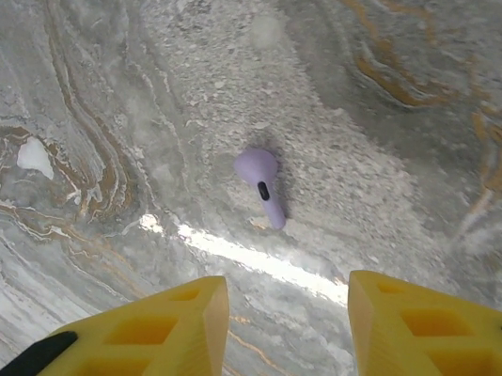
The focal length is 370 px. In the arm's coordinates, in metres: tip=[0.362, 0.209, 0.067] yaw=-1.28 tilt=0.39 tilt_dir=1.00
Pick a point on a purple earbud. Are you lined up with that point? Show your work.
Purple earbud: at (256, 164)
Where the gripper would land: (320, 221)
Offset right in the picture: about -0.022 m
Offset up in the picture: about 0.024 m
Picture right, in the arm's axes = (cos(yaw), sin(yaw)) = (cos(-1.28), sin(-1.28)) = (0.287, -0.958)
Picture up, in the arm's axes = (-sin(yaw), cos(yaw)) = (0.958, 0.287)
Move = offset right * picture right + offset up * picture up = -0.022 * (0.287, -0.958) + 0.024 * (0.958, 0.287) = (0.017, 0.028) m
Target = tip + move = (0.362, 0.209) + (0.017, 0.028) = (0.379, 0.237) m
Length of the move = sqrt(0.017^2 + 0.028^2) = 0.033 m
Lined up (within 0.02 m)? 0.033 >= 0.02, so no
